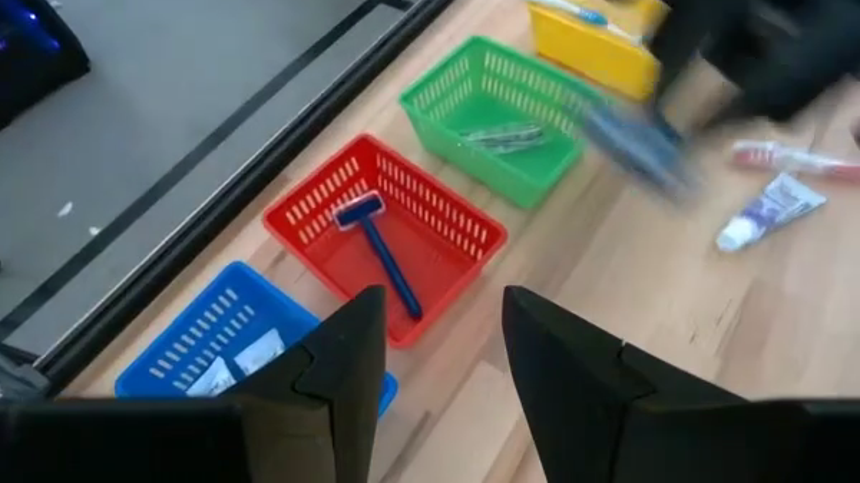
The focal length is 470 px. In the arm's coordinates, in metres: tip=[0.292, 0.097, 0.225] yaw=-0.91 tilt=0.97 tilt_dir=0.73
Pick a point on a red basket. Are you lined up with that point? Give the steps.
Red basket: pixel (445, 238)
Where the gripper would land if lowered vertically: (456, 467)
Gap right in the picture ≈ 0.000 m
Gap up in the picture ≈ 0.166 m
Picture right, in the arm's axes = (cos(yaw), sin(yaw)) = (cos(-0.91), sin(-0.91)) = (0.614, -0.790)
Picture up, in the arm's axes = (-sin(yaw), cos(yaw)) = (0.790, 0.614)
Move = gap right × picture right + gap up × picture up = 0.000 × (0.614, -0.790) + 0.166 × (0.790, 0.614) = (0.131, 0.102) m
New position = tip + move = (0.292, 0.097) + (0.131, 0.102) = (0.423, 0.199) m
Length of the move = √(0.131² + 0.102²) = 0.166 m
Lined up (within 0.02 m)? 0.166 ≥ 0.02, so no
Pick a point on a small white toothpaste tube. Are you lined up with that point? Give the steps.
Small white toothpaste tube: pixel (789, 201)
Where the gripper would land if lowered vertically: (456, 467)
Gap right in the picture ≈ 0.268 m
Gap up in the picture ≈ 0.179 m
Picture right, in the arm's axes = (cos(yaw), sin(yaw)) = (cos(-0.91), sin(-0.91)) = (0.614, -0.790)
Picture up, in the arm's axes = (-sin(yaw), cos(yaw)) = (0.790, 0.614)
Move = gap right × picture right + gap up × picture up = 0.268 × (0.614, -0.790) + 0.179 × (0.790, 0.614) = (0.306, -0.102) m
New position = tip + move = (0.292, 0.097) + (0.306, -0.102) = (0.598, -0.005) m
Length of the move = √(0.306² + (-0.102)²) = 0.323 m
Lined up (within 0.02 m)? 0.323 ≥ 0.02, so no
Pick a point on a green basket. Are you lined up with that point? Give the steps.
Green basket: pixel (492, 88)
Where the gripper would land if lowered vertically: (456, 467)
Gap right in the picture ≈ 0.054 m
Gap up in the picture ≈ 0.328 m
Picture right, in the arm's axes = (cos(yaw), sin(yaw)) = (cos(-0.91), sin(-0.91)) = (0.614, -0.790)
Picture up, in the arm's axes = (-sin(yaw), cos(yaw)) = (0.790, 0.614)
Move = gap right × picture right + gap up × picture up = 0.054 × (0.614, -0.790) + 0.328 × (0.790, 0.614) = (0.292, 0.159) m
New position = tip + move = (0.292, 0.097) + (0.292, 0.159) = (0.584, 0.256) m
Length of the move = √(0.292² + 0.159²) = 0.332 m
Lined up (within 0.02 m)? 0.332 ≥ 0.02, so no
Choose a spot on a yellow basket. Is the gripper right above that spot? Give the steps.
Yellow basket: pixel (617, 62)
Where the gripper would land if lowered vertically: (456, 467)
Gap right in the picture ≈ 0.166 m
Gap up in the picture ≈ 0.323 m
Picture right, in the arm's axes = (cos(yaw), sin(yaw)) = (cos(-0.91), sin(-0.91)) = (0.614, -0.790)
Picture up, in the arm's axes = (-sin(yaw), cos(yaw)) = (0.790, 0.614)
Move = gap right × picture right + gap up × picture up = 0.166 × (0.614, -0.790) + 0.323 × (0.790, 0.614) = (0.357, 0.067) m
New position = tip + move = (0.292, 0.097) + (0.357, 0.067) = (0.649, 0.164) m
Length of the move = √(0.357² + 0.067²) = 0.363 m
Lined up (within 0.02 m)? 0.363 ≥ 0.02, so no
